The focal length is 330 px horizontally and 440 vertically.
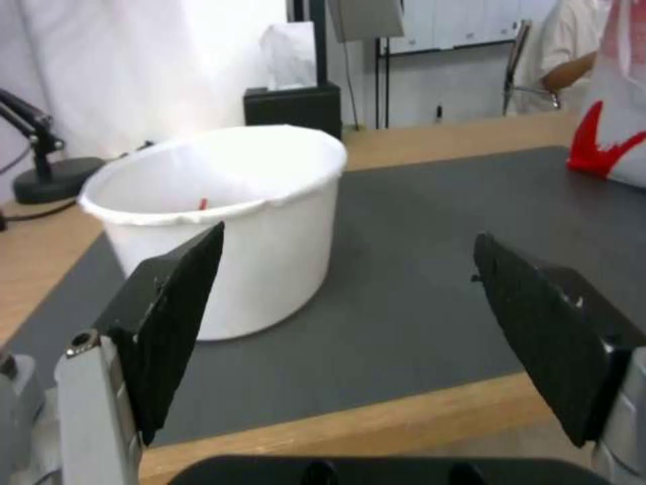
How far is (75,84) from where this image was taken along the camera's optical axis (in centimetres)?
71.1

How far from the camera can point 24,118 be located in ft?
1.82

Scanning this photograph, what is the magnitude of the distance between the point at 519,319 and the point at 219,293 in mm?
193

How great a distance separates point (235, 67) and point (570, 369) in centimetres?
78.1

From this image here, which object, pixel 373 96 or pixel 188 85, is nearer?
pixel 188 85

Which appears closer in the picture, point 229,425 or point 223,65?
point 229,425

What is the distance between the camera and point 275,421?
204 millimetres

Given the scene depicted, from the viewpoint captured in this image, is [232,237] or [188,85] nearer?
[232,237]

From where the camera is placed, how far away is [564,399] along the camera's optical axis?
3.28 inches

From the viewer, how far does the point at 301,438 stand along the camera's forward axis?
0.643 ft

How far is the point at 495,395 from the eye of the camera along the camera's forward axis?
21.3cm

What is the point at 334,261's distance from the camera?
34.3 cm

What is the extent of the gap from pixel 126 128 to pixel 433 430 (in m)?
0.81

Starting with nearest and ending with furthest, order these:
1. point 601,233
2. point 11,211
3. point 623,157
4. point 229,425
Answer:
point 229,425 < point 601,233 < point 623,157 < point 11,211

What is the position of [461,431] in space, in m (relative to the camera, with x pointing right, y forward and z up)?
(0.093, 0.214, -0.092)

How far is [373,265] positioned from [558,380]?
24.9cm

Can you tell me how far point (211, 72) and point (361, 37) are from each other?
57.63 inches

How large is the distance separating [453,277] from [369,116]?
116.93 inches

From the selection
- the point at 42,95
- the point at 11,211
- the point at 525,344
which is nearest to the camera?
the point at 525,344

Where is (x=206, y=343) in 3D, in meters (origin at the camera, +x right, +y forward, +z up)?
(-0.092, 0.260, -0.058)

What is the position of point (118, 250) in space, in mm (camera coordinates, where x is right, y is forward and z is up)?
(-154, 244, -3)

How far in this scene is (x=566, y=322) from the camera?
0.08 metres

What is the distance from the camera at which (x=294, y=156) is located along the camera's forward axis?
38.0cm
